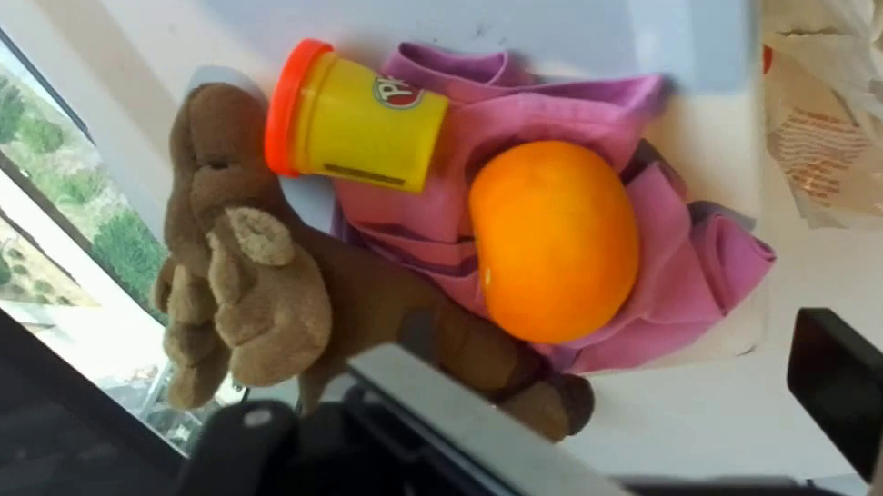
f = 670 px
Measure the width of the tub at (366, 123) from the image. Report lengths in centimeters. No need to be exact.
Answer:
4
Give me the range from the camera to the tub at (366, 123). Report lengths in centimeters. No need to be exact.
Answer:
23
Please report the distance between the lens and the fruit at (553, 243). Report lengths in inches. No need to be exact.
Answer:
9
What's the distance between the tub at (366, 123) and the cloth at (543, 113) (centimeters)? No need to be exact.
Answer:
6
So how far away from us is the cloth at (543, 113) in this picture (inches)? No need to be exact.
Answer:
10
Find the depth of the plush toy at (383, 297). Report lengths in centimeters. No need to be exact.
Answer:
26
